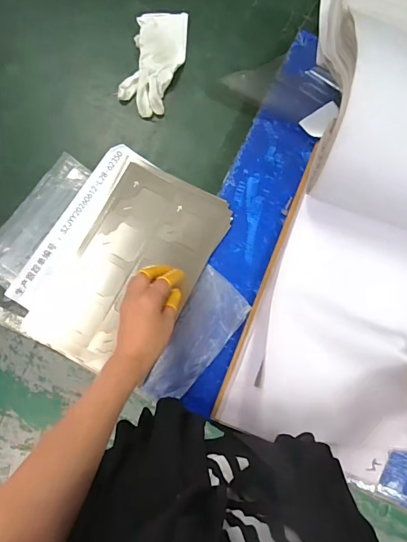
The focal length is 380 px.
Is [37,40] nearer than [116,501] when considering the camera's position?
No

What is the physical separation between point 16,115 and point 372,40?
21.05 inches

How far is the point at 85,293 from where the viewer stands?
1.922ft

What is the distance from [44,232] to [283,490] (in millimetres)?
480

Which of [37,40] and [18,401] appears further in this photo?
[18,401]

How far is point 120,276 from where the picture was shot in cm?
58.8

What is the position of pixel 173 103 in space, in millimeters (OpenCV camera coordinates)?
(-49, -273, 611)

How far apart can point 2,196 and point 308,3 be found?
59.4 cm

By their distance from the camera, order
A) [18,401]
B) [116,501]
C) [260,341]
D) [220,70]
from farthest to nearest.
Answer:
[18,401], [220,70], [260,341], [116,501]

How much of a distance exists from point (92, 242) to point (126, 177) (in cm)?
11.5

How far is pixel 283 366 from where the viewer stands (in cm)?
55.4

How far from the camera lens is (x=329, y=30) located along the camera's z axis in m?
0.60

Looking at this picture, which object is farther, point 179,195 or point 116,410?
point 179,195

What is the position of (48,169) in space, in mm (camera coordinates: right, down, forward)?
(-248, -164, 602)

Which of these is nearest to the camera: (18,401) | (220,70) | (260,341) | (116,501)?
(116,501)

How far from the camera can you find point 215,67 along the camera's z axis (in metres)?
0.61

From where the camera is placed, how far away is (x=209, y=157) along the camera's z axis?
606 mm

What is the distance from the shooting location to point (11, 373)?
1.34 metres

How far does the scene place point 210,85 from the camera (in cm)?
61.3

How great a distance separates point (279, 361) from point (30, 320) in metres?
0.38

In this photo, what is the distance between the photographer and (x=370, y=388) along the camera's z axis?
1.839ft

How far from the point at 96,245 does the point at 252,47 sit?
41.4 cm

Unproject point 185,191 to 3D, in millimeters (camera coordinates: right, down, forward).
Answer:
(-28, -123, 584)
